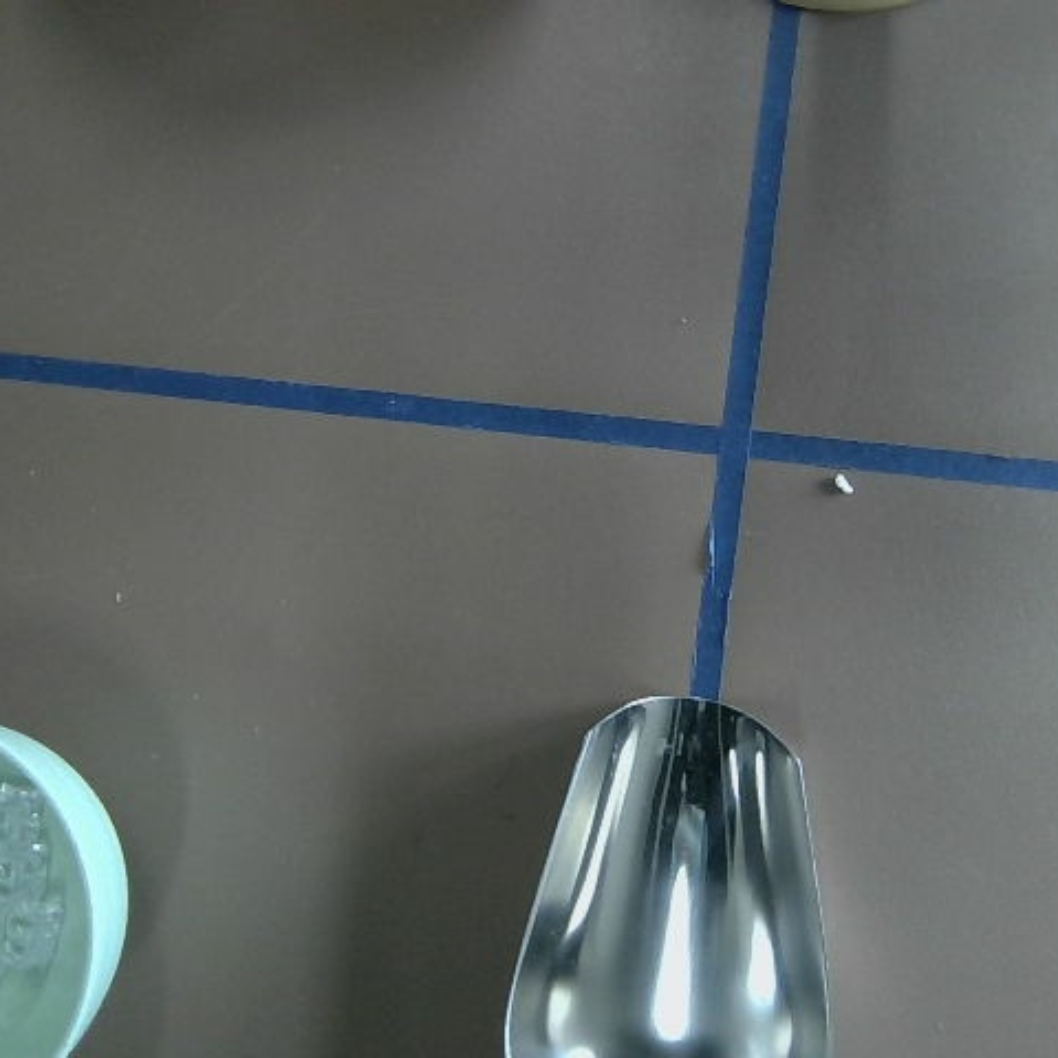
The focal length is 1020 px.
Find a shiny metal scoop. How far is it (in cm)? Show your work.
Location: (673, 937)
Edge pixels: (543, 877), (814, 877)
Size in the image = 814 - 543 = 271 px
Real size ≈ 8.6 cm
Distance = focal length × real size / size in the image = 1020 × 8.6 / 271 = 32.4 cm
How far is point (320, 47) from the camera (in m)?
0.377
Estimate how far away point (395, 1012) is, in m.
0.351
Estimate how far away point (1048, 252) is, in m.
0.347
